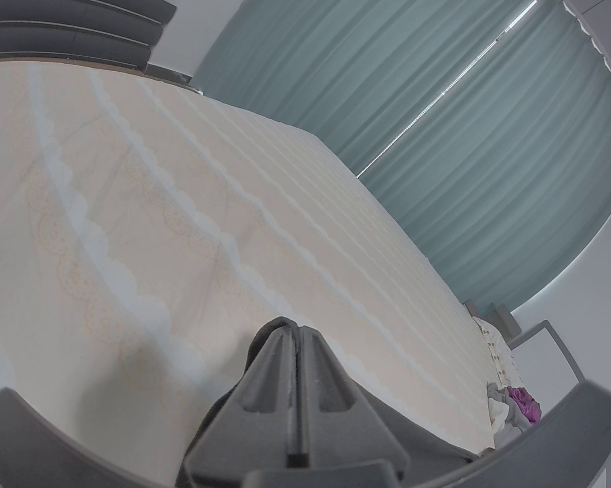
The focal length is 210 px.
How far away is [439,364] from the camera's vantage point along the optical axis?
306 mm

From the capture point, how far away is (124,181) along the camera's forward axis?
0.116m

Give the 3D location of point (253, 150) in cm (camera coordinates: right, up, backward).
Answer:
(-8.6, 15.4, -31.6)

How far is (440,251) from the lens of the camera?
1375mm

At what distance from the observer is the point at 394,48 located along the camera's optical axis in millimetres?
931

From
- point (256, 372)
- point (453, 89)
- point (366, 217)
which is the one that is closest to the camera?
point (256, 372)

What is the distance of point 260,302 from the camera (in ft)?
0.484

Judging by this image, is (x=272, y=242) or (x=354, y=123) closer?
(x=272, y=242)

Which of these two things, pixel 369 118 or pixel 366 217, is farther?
pixel 369 118

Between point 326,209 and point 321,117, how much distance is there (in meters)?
1.196

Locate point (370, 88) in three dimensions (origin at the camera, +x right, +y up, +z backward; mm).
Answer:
(427, 989, -1095)

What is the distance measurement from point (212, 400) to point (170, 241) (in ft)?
0.320

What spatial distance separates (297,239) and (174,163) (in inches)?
5.92

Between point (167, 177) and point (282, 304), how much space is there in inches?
5.60

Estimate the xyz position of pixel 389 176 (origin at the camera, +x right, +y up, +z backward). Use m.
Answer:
(0.558, 0.439, -1.283)

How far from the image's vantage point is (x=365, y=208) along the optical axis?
0.626 m

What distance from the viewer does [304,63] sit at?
114.1 cm

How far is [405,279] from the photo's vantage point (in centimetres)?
45.4

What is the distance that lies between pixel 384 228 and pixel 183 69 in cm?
201.1

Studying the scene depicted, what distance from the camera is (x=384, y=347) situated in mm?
221

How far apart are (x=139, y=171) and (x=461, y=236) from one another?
1.690 metres

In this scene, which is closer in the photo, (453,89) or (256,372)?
(256,372)

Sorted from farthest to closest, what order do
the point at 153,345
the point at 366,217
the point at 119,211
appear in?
the point at 366,217
the point at 119,211
the point at 153,345
